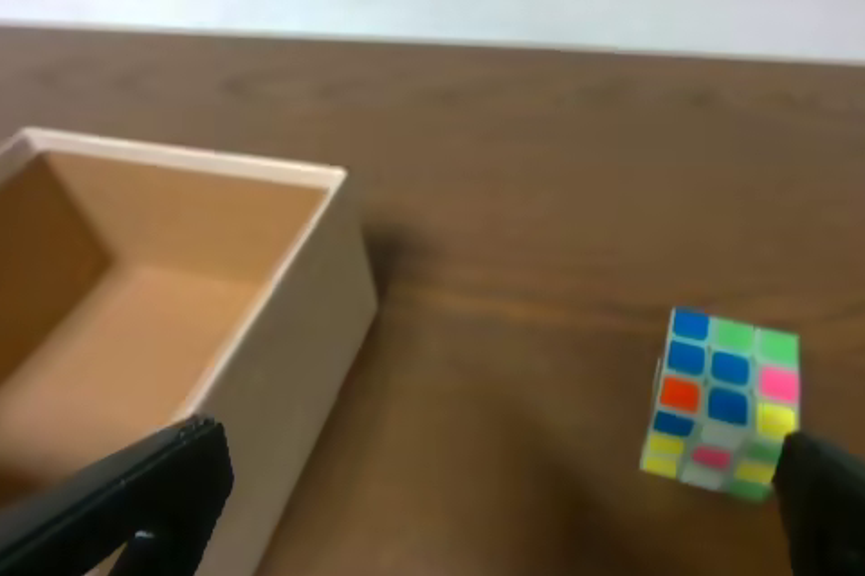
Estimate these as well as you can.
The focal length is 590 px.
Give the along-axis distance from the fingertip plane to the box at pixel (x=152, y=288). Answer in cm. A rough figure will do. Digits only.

24

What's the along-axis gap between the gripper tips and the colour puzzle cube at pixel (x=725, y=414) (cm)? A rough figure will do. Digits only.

12

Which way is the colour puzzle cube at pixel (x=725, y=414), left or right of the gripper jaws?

right

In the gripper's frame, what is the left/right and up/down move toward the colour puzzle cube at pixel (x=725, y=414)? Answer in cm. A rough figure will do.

right 9 / down 8

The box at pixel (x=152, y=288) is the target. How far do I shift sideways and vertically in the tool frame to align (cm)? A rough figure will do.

left 21 / down 10

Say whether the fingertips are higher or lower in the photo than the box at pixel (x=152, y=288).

lower

